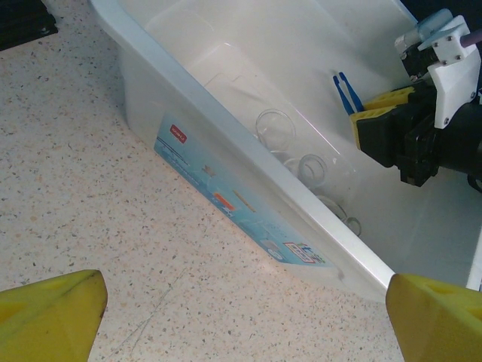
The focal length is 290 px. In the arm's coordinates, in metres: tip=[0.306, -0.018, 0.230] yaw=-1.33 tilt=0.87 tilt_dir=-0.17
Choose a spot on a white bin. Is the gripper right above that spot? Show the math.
White bin: pixel (206, 64)
Spot straight below the gripper: (149, 277)
Error right in the image ≈ 0.045 m
Error up in the image ≈ 0.255 m
Image right, in the arm's axes = (cos(yaw), sin(yaw)) = (cos(-1.33), sin(-1.33)) = (0.238, -0.971)
Image up, in the arm's axes = (-sin(yaw), cos(yaw)) = (0.971, 0.238)
Move = error right × image right + error up × image up = 0.045 × (0.238, -0.971) + 0.255 × (0.971, 0.238) = (0.258, 0.017) m
Target = tip + move = (0.306, -0.018) + (0.258, 0.017) = (0.564, -0.001) m
Distance to move = √(0.258² + 0.017²) = 0.259 m
Lined up (within 0.02 m)? 0.259 ≥ 0.02, so no
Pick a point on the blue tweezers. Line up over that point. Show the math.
Blue tweezers: pixel (355, 99)
Spot straight below the gripper: (149, 277)
Error right in the image ≈ 0.200 m
Error up in the image ≈ 0.196 m
Image right, in the arm's axes = (cos(yaw), sin(yaw)) = (cos(-1.33), sin(-1.33)) = (0.238, -0.971)
Image up, in the arm's axes = (-sin(yaw), cos(yaw)) = (0.971, 0.238)
Move = error right × image right + error up × image up = 0.200 × (0.238, -0.971) + 0.196 × (0.971, 0.238) = (0.238, -0.148) m
Target = tip + move = (0.306, -0.018) + (0.238, -0.148) = (0.544, -0.166) m
Distance to move = √(0.238² + (-0.148)²) = 0.280 m
Lined up already (within 0.02 m)? 0.280 ≥ 0.02, so no
